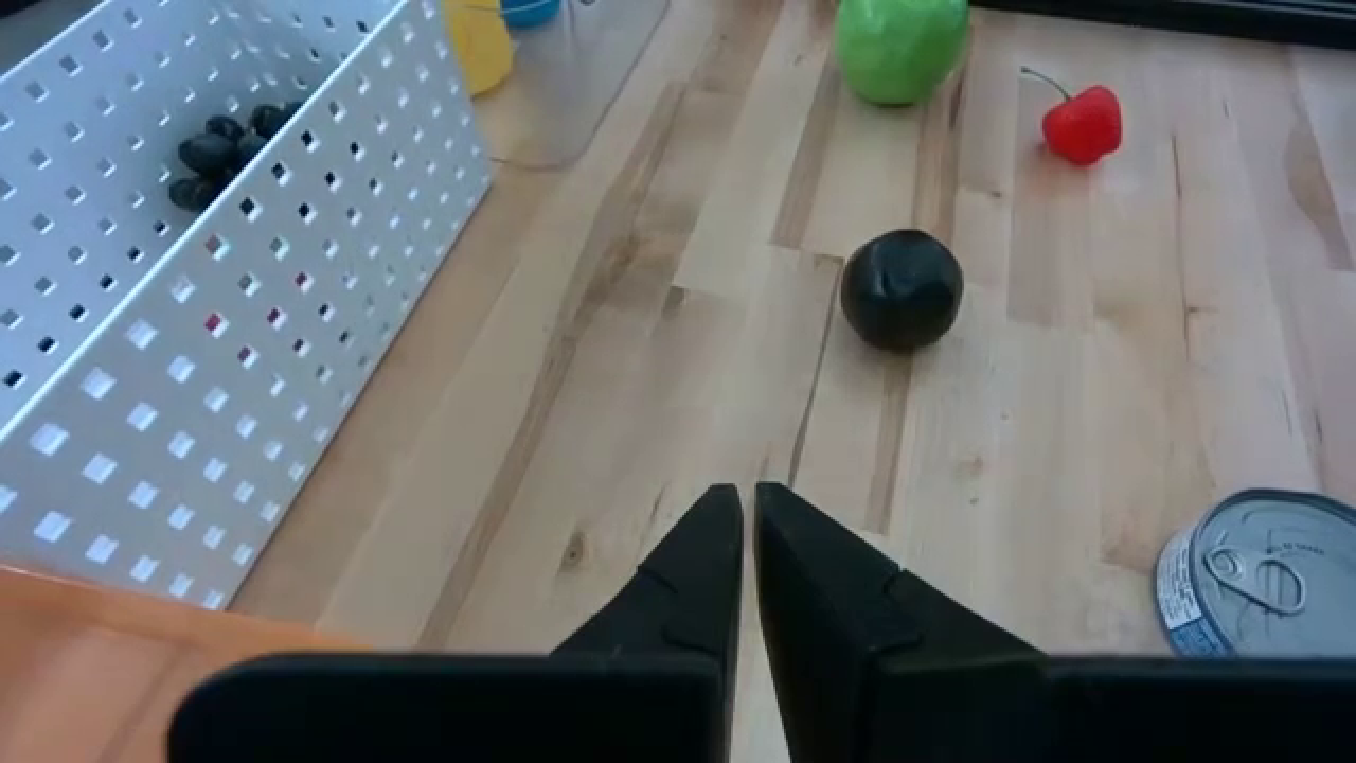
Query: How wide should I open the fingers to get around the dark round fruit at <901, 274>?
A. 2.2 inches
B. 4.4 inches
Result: A.
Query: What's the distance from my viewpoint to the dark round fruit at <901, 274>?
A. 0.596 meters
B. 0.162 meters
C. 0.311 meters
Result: C.
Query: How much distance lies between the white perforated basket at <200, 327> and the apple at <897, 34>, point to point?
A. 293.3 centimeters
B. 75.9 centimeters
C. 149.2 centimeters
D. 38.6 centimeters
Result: D.
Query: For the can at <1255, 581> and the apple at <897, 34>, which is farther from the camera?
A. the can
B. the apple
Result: B.
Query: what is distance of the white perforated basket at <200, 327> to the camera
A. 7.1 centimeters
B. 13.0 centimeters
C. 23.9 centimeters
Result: C.
